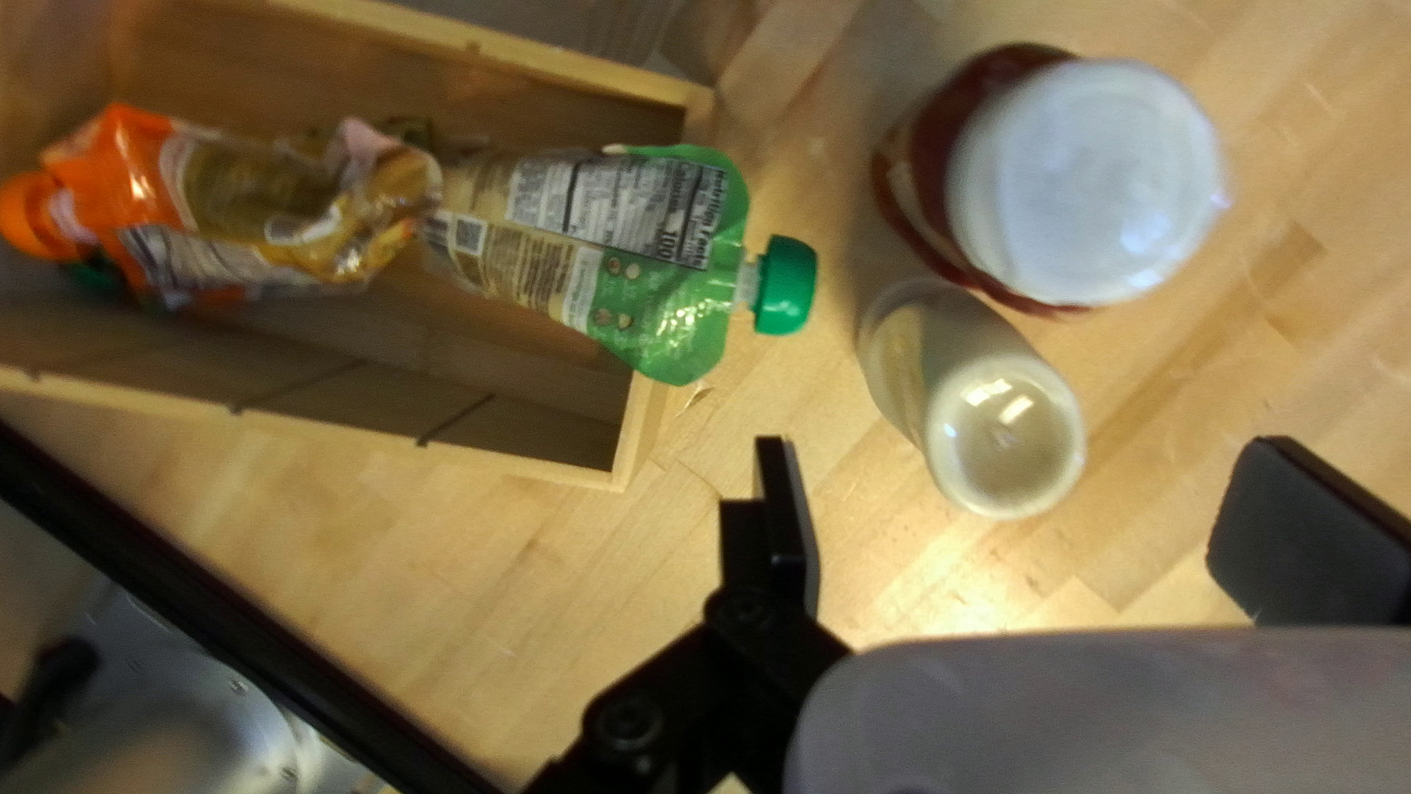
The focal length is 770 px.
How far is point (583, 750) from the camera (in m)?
0.09
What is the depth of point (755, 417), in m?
0.34
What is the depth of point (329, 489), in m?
0.38
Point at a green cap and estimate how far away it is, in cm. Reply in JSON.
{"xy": [791, 260], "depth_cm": 24.2}
